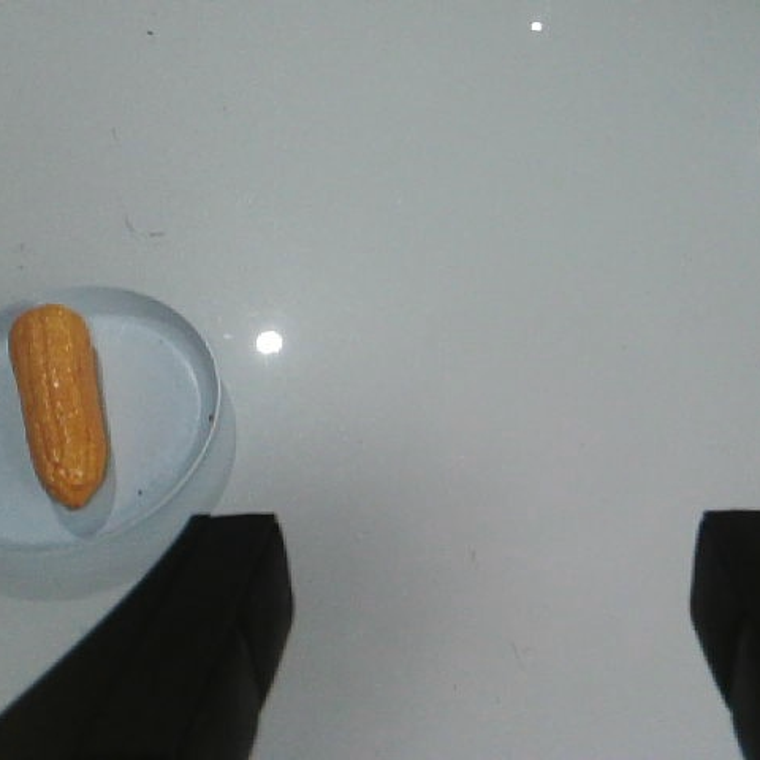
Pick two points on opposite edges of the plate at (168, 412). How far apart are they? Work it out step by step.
True size: about 20.0 cm
Edges: (102, 288), (102, 586)
Size in pixels = 586 - 288 = 298 px
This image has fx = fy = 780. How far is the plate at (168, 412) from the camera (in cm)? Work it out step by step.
Depth = focal length * true size / size in pixels = 780 * 20.0 / 298 = 52.3 cm
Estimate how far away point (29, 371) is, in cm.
47.0
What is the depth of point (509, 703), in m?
0.439
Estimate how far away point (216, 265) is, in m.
0.563
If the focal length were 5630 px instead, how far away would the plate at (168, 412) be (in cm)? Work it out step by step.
Depth = focal length * true size / size in pixels = 5630 * 20.0 / 298 = 377.9 cm
